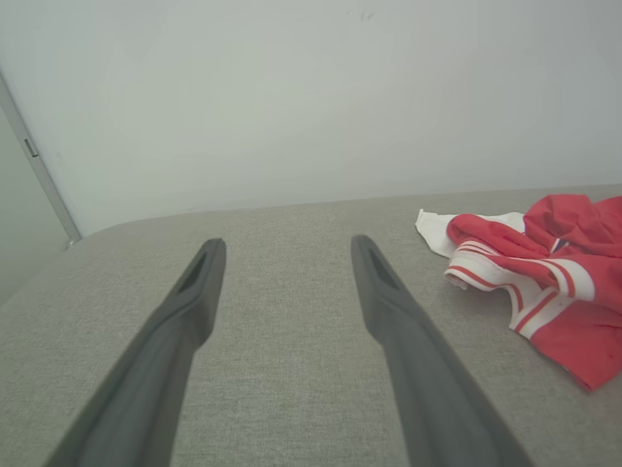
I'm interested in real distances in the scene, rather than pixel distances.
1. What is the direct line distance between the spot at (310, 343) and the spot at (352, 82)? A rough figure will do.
48 centimeters
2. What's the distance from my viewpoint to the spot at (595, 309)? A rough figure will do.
21 centimeters
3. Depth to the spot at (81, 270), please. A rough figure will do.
39 centimeters
